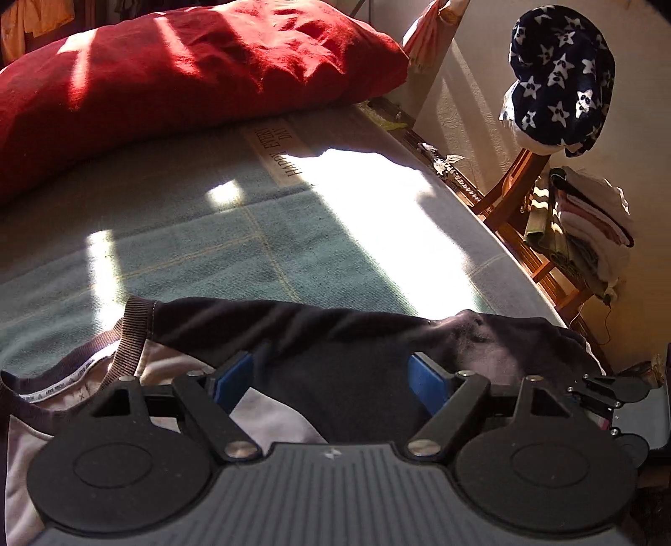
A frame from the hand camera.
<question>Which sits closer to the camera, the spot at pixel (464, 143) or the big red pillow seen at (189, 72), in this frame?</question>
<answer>Closer: the big red pillow seen at (189, 72)</answer>
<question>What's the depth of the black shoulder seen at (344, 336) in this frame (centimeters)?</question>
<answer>The camera is 26.0 cm from the black shoulder seen at (344, 336).</answer>
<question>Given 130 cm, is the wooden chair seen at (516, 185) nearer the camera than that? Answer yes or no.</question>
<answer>yes</answer>
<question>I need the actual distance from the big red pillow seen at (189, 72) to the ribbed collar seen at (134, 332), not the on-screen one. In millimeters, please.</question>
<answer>Around 335 mm.</answer>
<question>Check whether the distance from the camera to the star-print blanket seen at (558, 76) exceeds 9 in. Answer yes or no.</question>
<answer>yes</answer>
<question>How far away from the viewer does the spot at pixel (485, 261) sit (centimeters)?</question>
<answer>About 37.3 cm.</answer>
